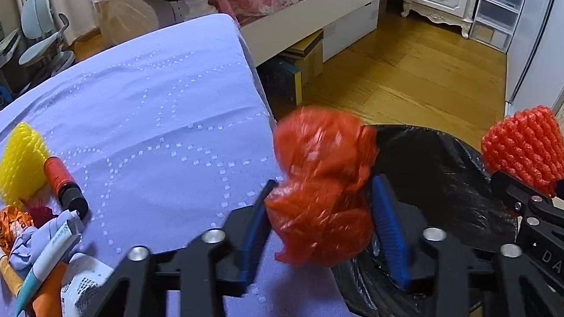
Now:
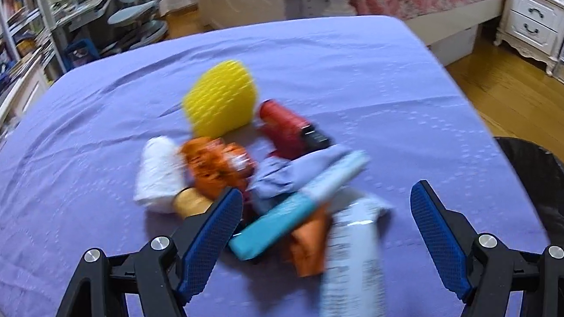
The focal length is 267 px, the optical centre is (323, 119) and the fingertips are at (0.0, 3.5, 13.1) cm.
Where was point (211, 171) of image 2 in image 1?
[5, 242]
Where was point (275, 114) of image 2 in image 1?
[49, 174]
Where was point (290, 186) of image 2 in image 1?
[30, 259]
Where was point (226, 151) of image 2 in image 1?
[15, 221]
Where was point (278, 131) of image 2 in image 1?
[53, 191]
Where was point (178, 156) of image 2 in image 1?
out of view
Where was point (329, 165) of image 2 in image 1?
[55, 235]
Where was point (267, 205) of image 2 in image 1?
[22, 277]
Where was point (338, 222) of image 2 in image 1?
[61, 297]
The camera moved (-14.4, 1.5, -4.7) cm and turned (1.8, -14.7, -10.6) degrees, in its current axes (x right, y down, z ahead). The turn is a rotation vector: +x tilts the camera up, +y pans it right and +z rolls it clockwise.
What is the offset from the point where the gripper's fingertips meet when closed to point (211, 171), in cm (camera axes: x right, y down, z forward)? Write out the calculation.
In image 1: (5, 242)
Lens distortion: too large to triangulate
Depth by eye ≈ 16.3 cm
Right of the camera ≈ -7.4 cm
Down from the camera ≈ 3.4 cm
Offset = (right, down, depth) - fingertips = (-7.4, 3.4, 16.3) - (0.0, 3.5, 13.1) = (-7.4, -0.1, 3.2) cm
Is that point where the fingertips would close? no
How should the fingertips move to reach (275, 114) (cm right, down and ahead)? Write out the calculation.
In image 1: (49, 174)
Lens distortion: too large to triangulate
Depth by eye ≈ 22.0 cm
Right of the camera = (x - centre x) · depth / focal length = (275 - 323) · 22.0 / 267 = -4.0 cm
Down from the camera = (y - centre y) · depth / focal length = (114 - 119) · 22.0 / 267 = -0.4 cm
Offset = (right, down, depth) - fingertips = (-4.0, -0.4, 22.0) - (0.0, 3.5, 13.1) = (-4.0, -3.9, 8.9) cm
Is that point where the fingertips would close? no
